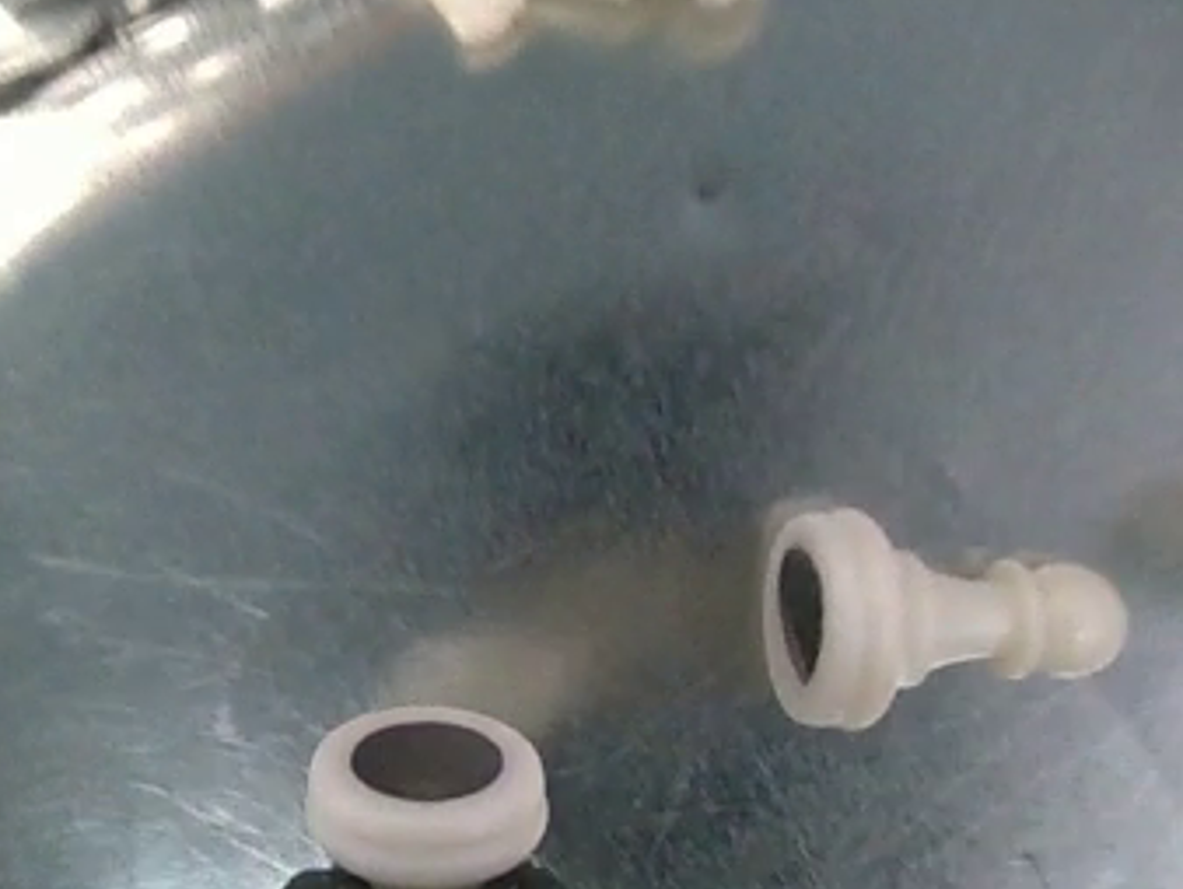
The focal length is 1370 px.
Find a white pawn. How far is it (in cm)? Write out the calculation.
Pixel: (862, 617)
Edges: (764, 619), (1125, 619)
Size in pixels = 1125 - 764 = 361 px
Real size ~ 2.6 cm
Distance = focal length * real size / size in pixels = 1370 * 2.6 / 361 = 9.9 cm
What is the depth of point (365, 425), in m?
0.113
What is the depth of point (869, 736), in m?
0.107
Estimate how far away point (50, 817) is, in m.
0.117
